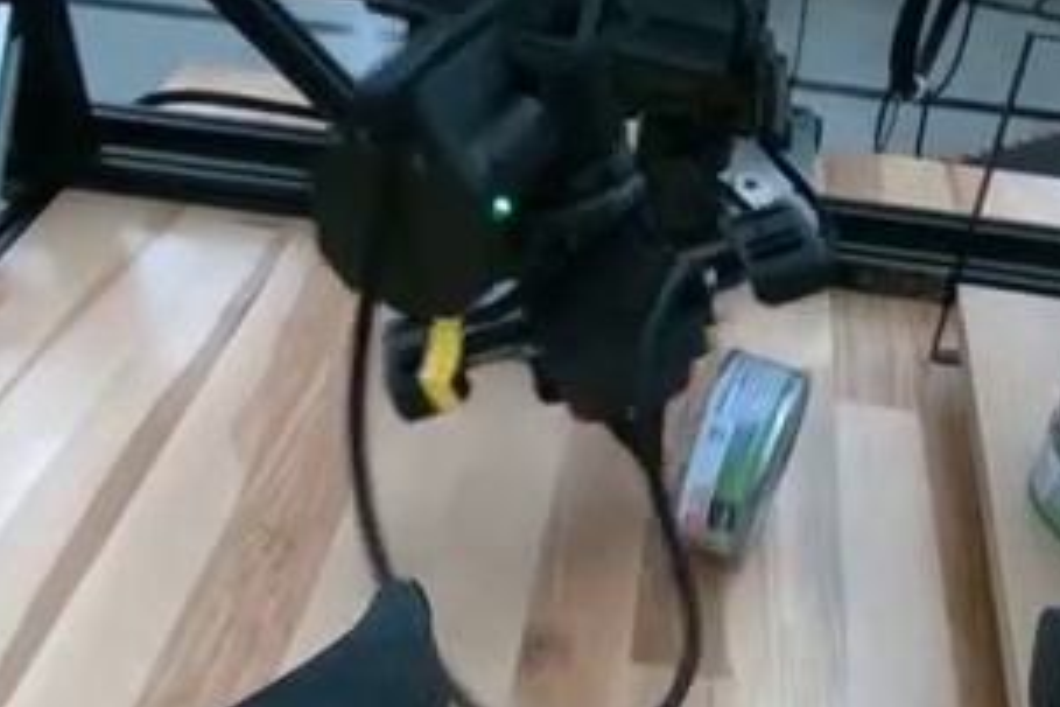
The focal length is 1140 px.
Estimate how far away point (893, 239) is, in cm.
68.1
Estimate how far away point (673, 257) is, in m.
0.410
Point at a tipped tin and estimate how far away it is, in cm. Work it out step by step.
Position in the image: (743, 449)
Opposite edges: (705, 552), (772, 360)
Apparent span = √((772 - 705)² + (552 - 360)²) = 203 px
Real span ≈ 8.4 cm
Distance = focal length × real span / apparent span = 1140 × 8.4 / 203 = 47.2 cm
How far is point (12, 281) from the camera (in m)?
0.598
